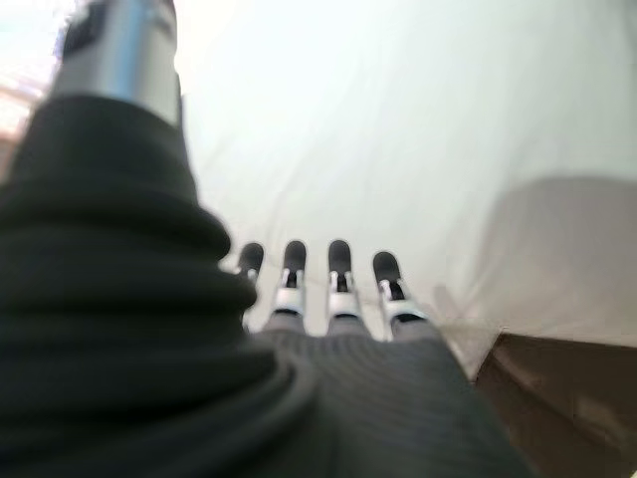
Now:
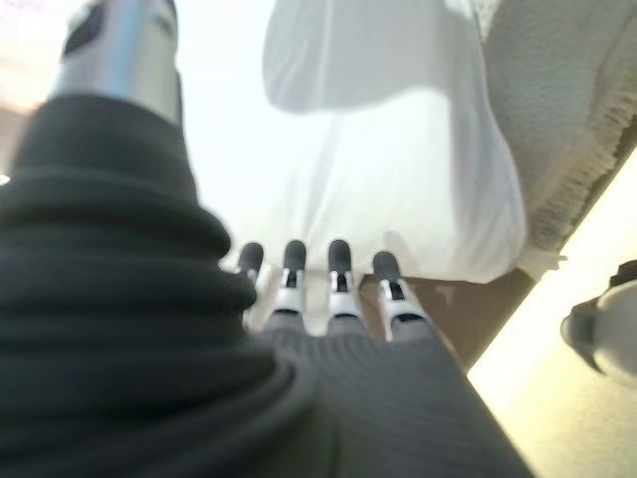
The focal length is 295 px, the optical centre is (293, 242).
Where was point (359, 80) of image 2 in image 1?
[541, 151]
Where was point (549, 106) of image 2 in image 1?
out of view
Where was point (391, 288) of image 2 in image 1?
on the gripper
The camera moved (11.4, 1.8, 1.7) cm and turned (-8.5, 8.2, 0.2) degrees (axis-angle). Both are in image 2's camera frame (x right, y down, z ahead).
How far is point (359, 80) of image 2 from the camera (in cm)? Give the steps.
Same point in image 1: (541, 151)
Lens distortion: small
Corrected for the turn = (541, 151) rotated by (8.5, -8.2, -0.2) degrees = (487, 112)
Disparity in x = 487 - 359 = 128 px
Pixels from centre = 487 - 293 = 194 px
Depth = (focal length · move right - pixels from centre · move ahead) / disparity = (295 · 11.4 - 194 · 1.7) / 128 = (3363 - 329.8) / 128 = 3033.2 / 128 = 23.7 cm
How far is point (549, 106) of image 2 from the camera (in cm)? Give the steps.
Same point in image 1: out of view, so can't triangulate
Estimated depth ≈ 24.4 cm
